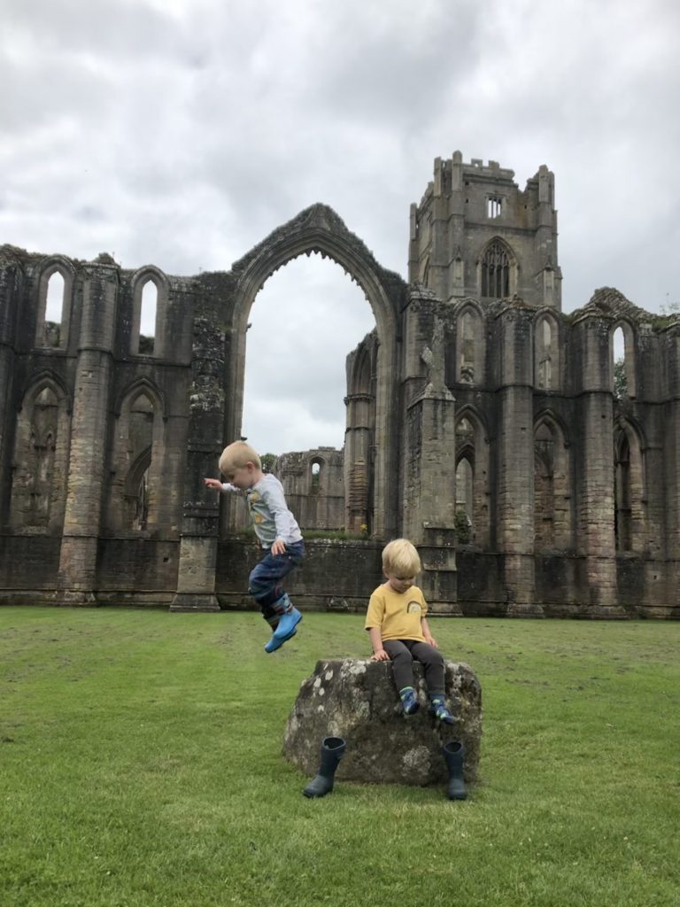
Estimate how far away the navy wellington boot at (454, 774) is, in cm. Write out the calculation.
Edge pixels: (453, 741), (457, 800)
Physical size ≈ 36.3 cm
Size in the image = √((457 - 453)² + (800 - 741)²) = 59 px
Focal length ≈ 740 px
Depth = focal length · physical size / size in the image = 740 · 36.3 / 59 = 455.3 cm
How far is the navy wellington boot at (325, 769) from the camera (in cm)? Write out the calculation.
Edge pixels: (337, 737), (313, 798)
Physical size ≈ 39.7 cm
Size in the image = √((337 - 313)² + (798 - 737)²) = 66 px
Depth = focal length · physical size / size in the image = 740 · 39.7 / 66 = 445.1 cm
